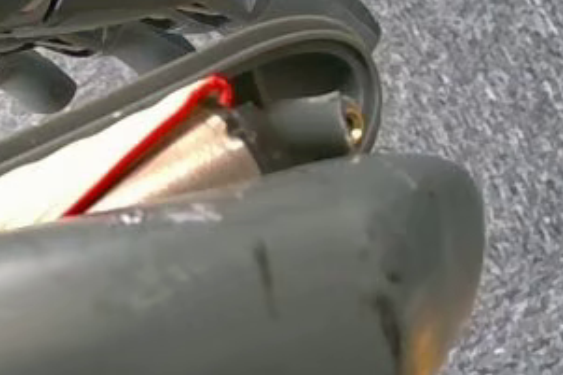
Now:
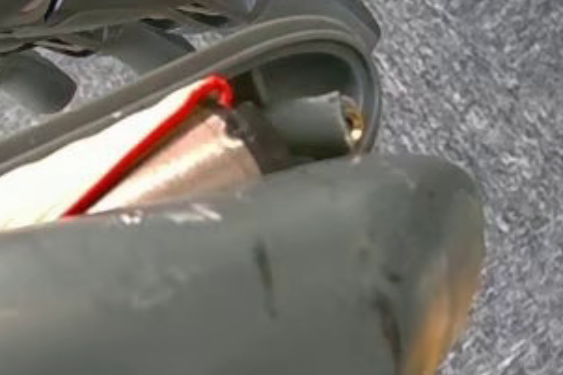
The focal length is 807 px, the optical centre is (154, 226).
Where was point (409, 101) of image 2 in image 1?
[558, 44]
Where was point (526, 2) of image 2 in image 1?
out of view
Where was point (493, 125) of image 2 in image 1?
out of view
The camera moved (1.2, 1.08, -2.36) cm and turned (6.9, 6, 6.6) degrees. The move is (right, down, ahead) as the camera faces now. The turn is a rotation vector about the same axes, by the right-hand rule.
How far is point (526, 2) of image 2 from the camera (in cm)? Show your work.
Same point in image 1: out of view, so can't triangulate
Estimated depth ≈ 59.5 cm
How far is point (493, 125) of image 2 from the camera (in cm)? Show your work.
Same point in image 1: out of view, so can't triangulate
Estimated depth ≈ 58.1 cm
